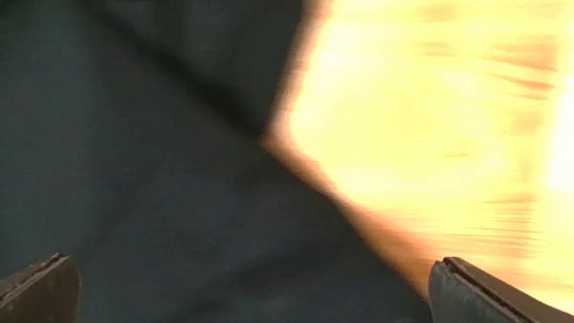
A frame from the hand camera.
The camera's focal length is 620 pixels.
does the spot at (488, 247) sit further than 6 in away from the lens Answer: yes
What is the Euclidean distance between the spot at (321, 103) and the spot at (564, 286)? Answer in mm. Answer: 103 mm
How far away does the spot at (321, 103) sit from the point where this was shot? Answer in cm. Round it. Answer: 22 cm
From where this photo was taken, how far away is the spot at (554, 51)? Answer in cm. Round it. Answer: 19 cm
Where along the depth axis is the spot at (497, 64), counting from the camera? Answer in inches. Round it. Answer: 8 in
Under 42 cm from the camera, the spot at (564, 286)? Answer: yes
